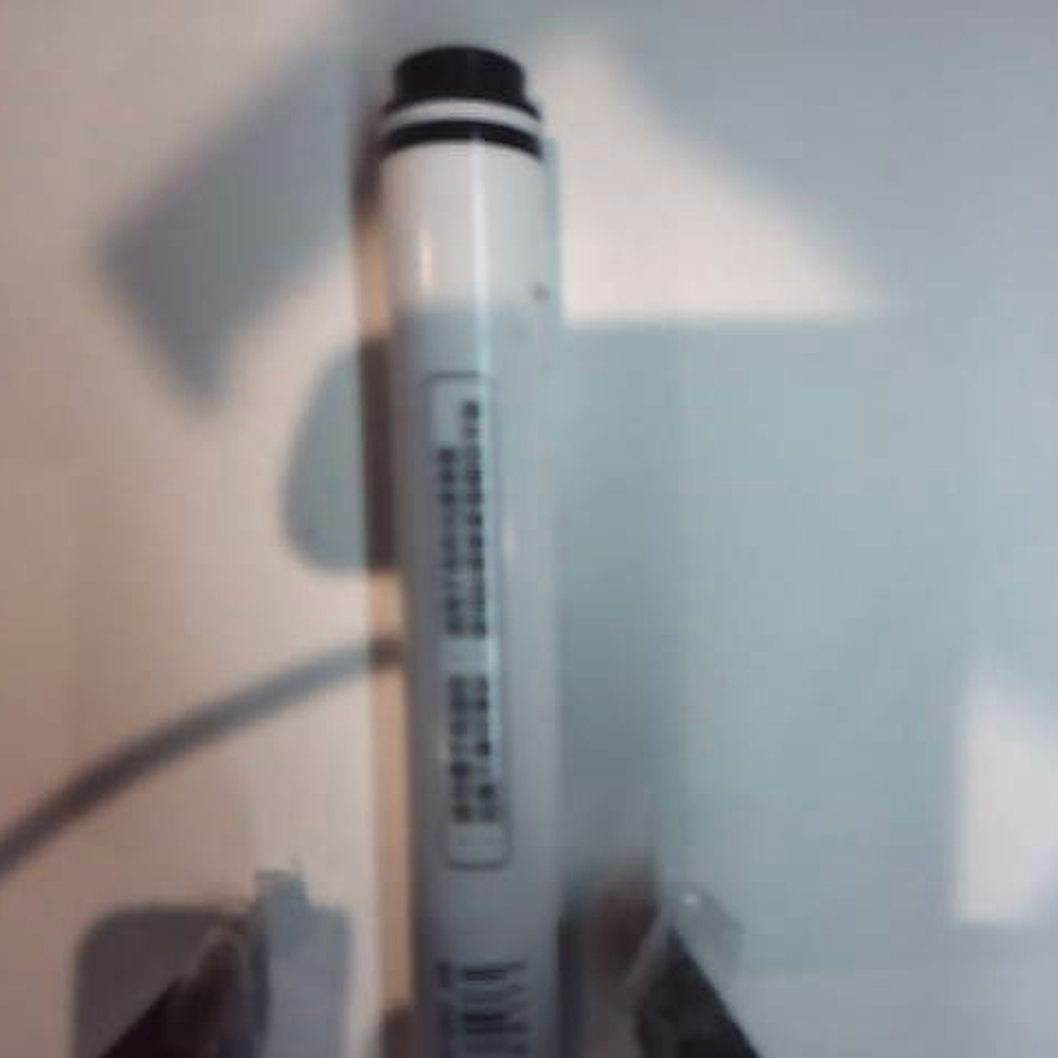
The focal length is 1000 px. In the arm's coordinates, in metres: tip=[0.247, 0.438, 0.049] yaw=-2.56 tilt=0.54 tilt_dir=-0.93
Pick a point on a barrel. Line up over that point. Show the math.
Barrel: pixel (477, 662)
Where the gripper would land: (456, 915)
Offset right in the picture ≈ 0.003 m
Offset up in the picture ≈ 0.026 m
Picture right, in the arm's axes = (cos(yaw), sin(yaw)) = (cos(-2.56), sin(-2.56)) = (-0.836, -0.549)
Picture up, in the arm's axes = (-sin(yaw), cos(yaw)) = (0.549, -0.836)
Move = offset right * picture right + offset up * picture up = 0.003 * (-0.836, -0.549) + 0.026 * (0.549, -0.836) = (0.012, -0.023) m
New position = tip + move = (0.247, 0.438) + (0.012, -0.023) = (0.259, 0.415) m
Distance to move = sqrt(0.012^2 + (-0.023)^2) = 0.026 m
Lined up before moving (within 0.02 m)? 0.026 >= 0.02, so no
